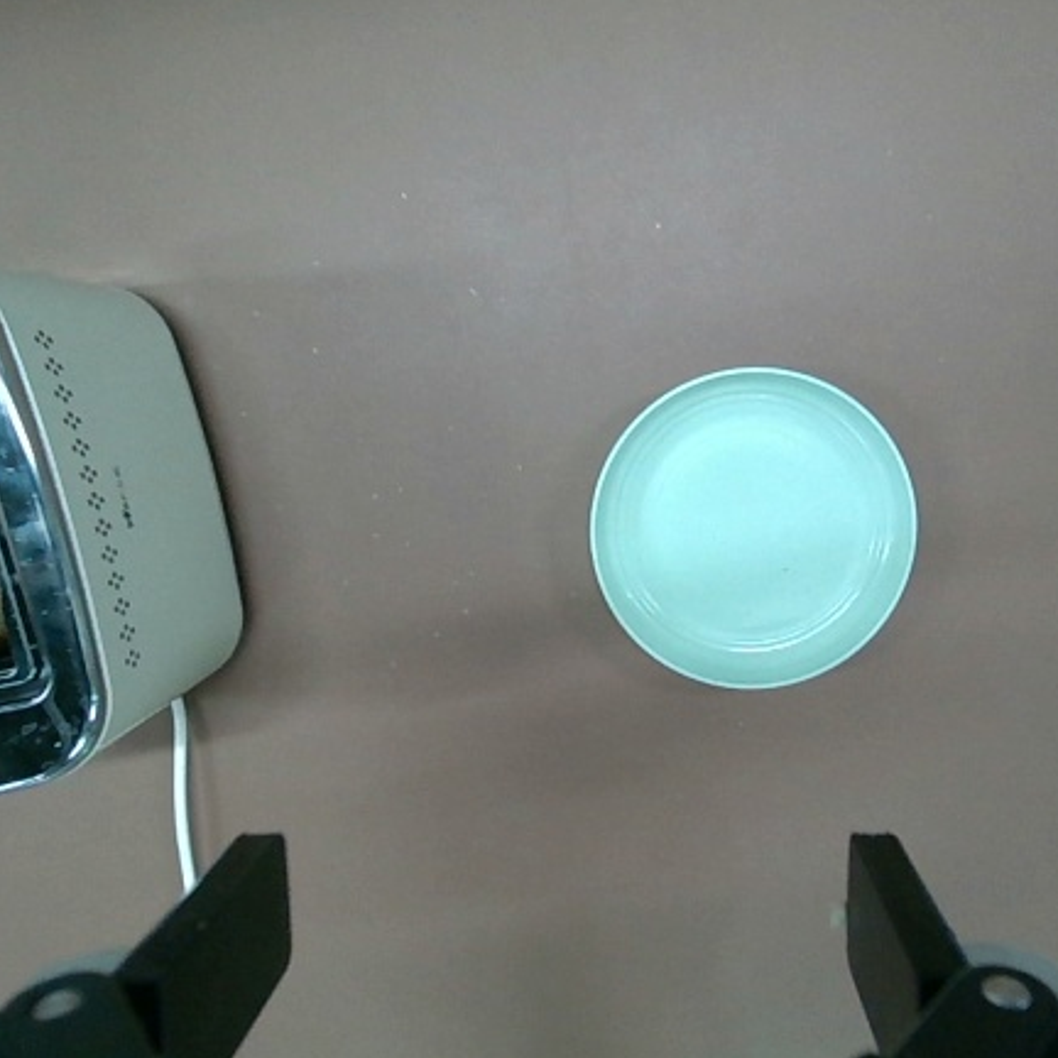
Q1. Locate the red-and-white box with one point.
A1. not visible

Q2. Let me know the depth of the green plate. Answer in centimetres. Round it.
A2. 60

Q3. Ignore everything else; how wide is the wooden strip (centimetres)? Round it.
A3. not found

